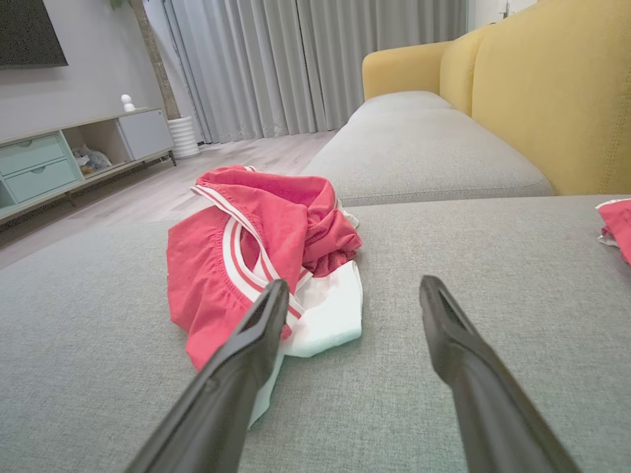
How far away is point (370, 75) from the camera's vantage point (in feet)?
8.715

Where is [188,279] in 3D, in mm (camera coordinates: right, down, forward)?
(-99, 34, 264)

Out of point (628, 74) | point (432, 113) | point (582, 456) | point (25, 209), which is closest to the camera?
point (582, 456)

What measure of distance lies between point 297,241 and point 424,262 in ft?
0.385

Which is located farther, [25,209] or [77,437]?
[25,209]

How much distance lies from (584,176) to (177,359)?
2.167 ft

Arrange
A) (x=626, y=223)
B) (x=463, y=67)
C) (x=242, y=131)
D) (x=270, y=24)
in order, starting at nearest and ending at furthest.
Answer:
1. (x=626, y=223)
2. (x=463, y=67)
3. (x=270, y=24)
4. (x=242, y=131)

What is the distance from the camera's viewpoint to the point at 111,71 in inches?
113.12

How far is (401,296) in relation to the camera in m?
0.248

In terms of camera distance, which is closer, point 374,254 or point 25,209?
point 374,254

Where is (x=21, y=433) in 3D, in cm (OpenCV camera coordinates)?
(-19.5, 13.0, 21.5)

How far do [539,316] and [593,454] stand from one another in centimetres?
9.1

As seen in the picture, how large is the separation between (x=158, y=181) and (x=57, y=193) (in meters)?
0.699

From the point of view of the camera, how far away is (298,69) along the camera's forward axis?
11.612 feet

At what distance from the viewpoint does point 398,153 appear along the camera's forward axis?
2.430 feet

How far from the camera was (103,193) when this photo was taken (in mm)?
2571

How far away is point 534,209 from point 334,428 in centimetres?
34.5

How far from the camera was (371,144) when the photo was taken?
2.841ft

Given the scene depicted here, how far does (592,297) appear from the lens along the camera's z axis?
21.1 cm

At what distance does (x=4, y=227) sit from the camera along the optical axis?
6.823ft

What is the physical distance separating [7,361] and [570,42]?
2.949 feet

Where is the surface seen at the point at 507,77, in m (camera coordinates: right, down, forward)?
(0.554, -0.462, 0.909)
